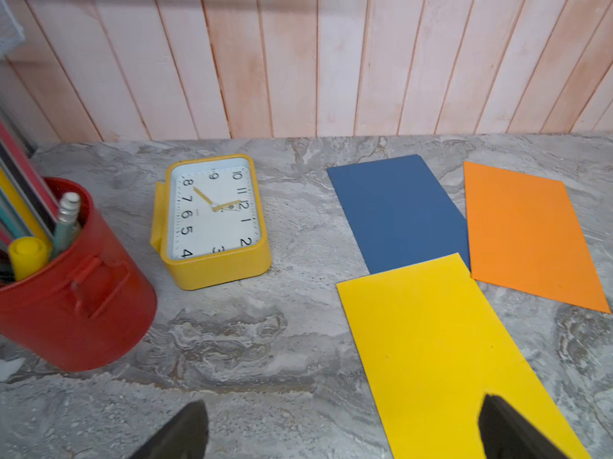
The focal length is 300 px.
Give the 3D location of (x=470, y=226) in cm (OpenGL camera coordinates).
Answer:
(20.6, 0.4, -35.5)

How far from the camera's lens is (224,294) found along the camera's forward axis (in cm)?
31.0

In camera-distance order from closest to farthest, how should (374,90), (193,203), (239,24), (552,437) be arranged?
(552,437)
(193,203)
(239,24)
(374,90)

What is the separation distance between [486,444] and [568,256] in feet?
1.156

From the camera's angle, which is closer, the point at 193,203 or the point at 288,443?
the point at 288,443

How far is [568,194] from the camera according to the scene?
39.1cm

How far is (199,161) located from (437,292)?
297 millimetres

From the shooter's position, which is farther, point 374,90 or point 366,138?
point 366,138

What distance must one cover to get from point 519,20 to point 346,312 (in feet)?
1.441

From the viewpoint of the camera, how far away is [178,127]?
45.3 centimetres

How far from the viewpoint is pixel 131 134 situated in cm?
45.7

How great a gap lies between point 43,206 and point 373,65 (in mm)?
384

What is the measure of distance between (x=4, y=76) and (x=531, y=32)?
0.668 meters

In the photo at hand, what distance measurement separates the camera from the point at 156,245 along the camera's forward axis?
30.2 centimetres

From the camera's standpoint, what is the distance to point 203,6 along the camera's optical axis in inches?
14.53

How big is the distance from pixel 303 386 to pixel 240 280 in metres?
0.118

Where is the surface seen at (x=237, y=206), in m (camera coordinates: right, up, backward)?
(-0.070, 0.023, -0.333)

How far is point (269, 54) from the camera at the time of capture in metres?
0.403

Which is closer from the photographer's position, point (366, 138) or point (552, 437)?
point (552, 437)

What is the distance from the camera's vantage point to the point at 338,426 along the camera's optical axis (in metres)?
0.232

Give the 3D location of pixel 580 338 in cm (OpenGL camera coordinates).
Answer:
(27.0, -10.1, -26.1)

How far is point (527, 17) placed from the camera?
1.266 feet

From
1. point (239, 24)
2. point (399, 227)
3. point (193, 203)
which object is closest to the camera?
point (193, 203)
